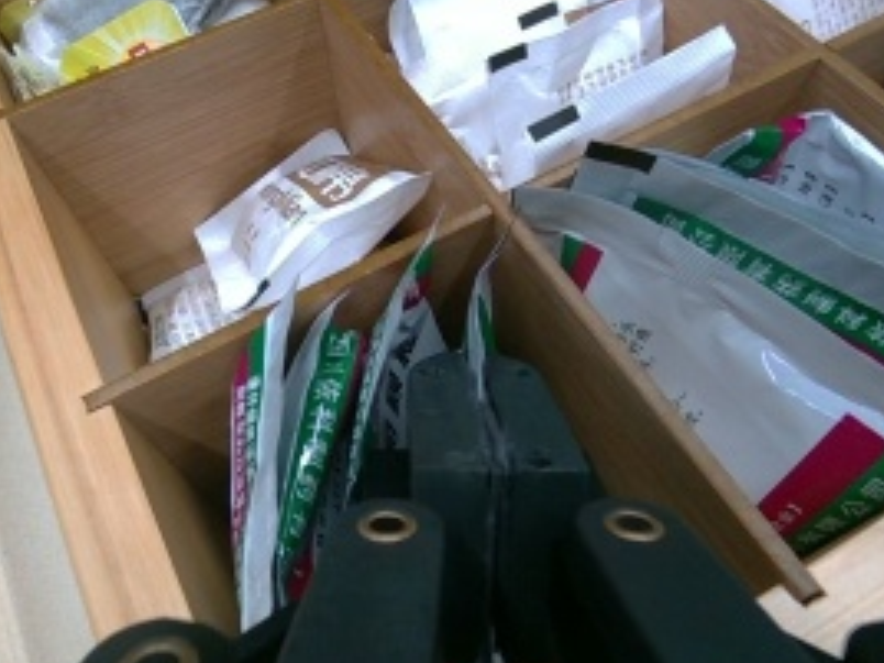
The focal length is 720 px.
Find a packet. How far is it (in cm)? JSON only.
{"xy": [311, 219], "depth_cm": 13.8}
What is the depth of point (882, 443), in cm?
10.0
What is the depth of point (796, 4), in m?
0.16
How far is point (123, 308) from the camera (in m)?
0.16
